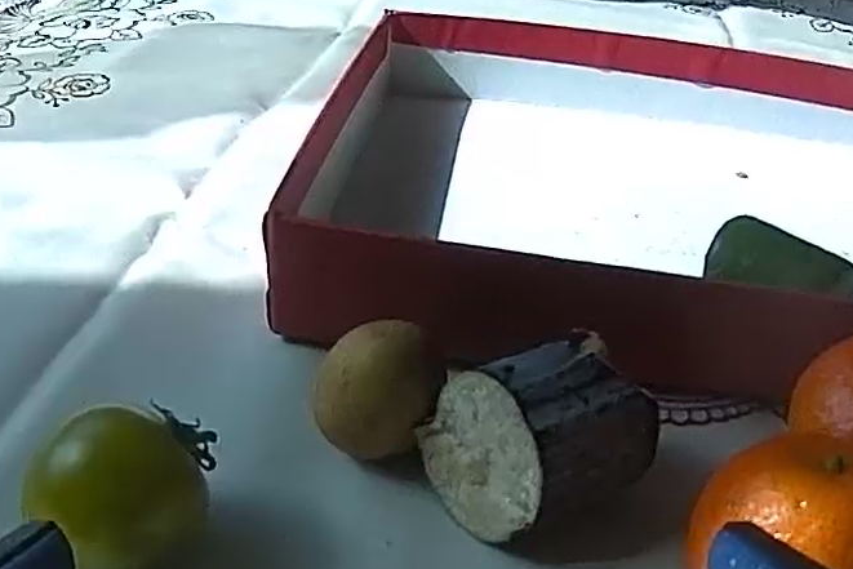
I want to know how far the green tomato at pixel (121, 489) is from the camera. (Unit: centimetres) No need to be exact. approx. 16 cm
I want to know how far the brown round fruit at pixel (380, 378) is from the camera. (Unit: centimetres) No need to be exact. approx. 19 cm
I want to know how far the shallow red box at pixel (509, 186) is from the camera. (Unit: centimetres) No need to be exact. approx. 32 cm
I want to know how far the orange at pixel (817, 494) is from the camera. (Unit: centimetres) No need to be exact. approx. 15 cm
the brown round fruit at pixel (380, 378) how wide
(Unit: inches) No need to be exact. approx. 1 in
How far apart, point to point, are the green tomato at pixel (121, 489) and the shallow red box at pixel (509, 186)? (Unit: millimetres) approx. 194 mm
